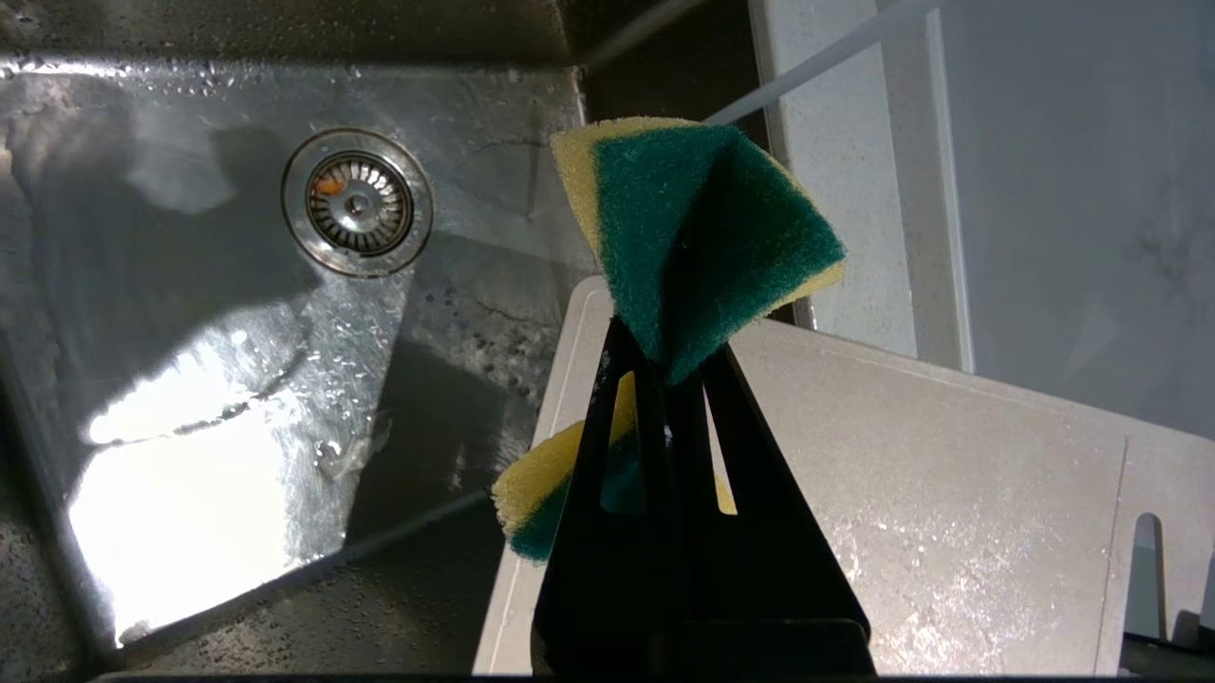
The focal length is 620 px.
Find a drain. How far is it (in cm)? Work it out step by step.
Location: (356, 191)
Opposite edges: (334, 269), (379, 136)
Span in pixels = sqrt((379 - 334)^2 + (269 - 136)^2) = 140 px
True span: about 11.8 cm
Distance = focal length * true span / span in pixels = 620 * 11.8 / 140 = 52.3 cm
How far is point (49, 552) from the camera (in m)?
0.391
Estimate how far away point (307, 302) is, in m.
0.482
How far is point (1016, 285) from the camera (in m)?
0.556
